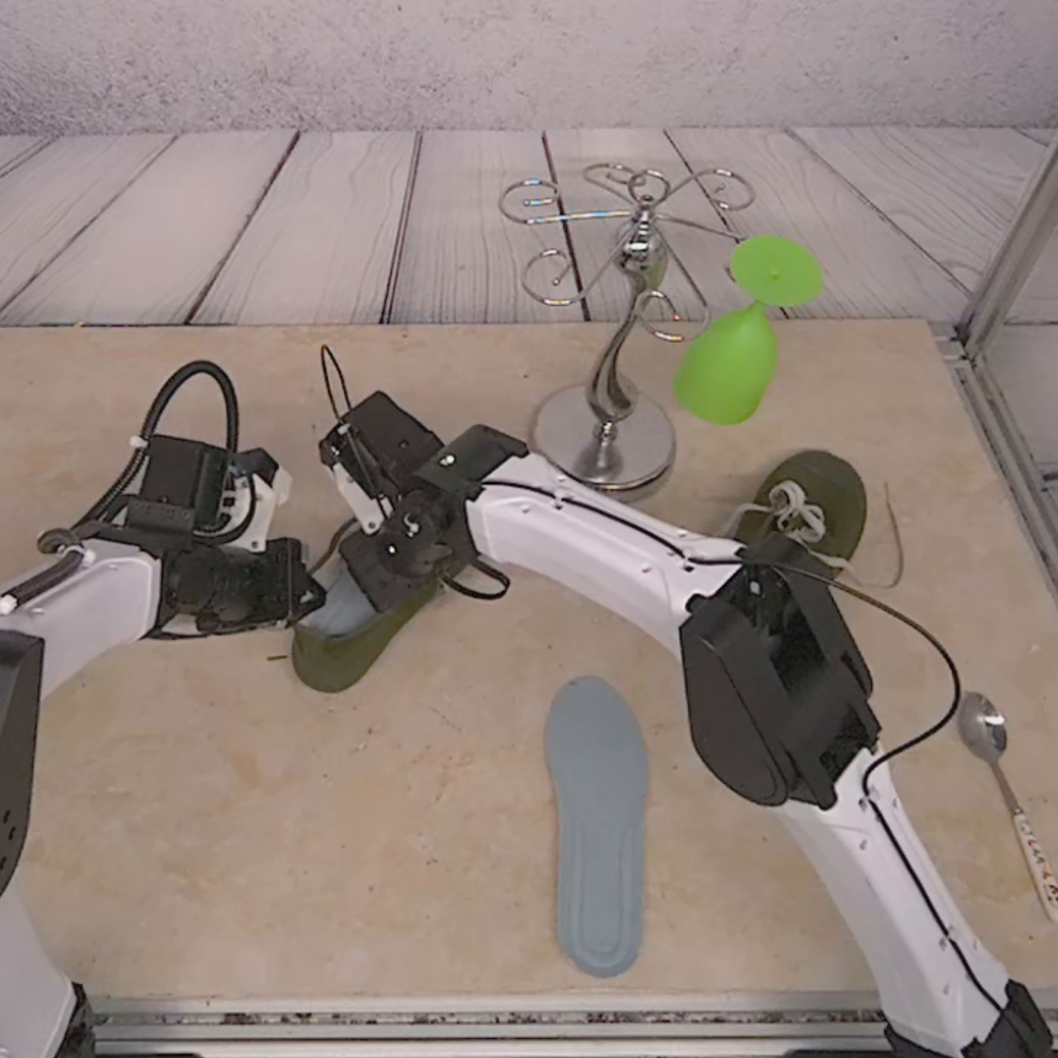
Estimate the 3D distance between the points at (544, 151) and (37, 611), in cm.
72.6
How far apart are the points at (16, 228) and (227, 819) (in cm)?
65.5
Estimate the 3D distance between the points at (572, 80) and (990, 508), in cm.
59.0
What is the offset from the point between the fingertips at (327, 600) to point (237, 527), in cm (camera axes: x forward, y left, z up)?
-9.6, 6.4, 7.3
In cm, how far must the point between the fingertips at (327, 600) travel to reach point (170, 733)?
17.4
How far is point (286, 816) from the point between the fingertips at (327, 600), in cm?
17.8
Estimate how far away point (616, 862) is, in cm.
85.0
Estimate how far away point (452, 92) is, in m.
1.048
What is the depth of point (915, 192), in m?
1.136
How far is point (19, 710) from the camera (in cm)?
50.0
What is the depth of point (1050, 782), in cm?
89.6
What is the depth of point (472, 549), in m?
0.735
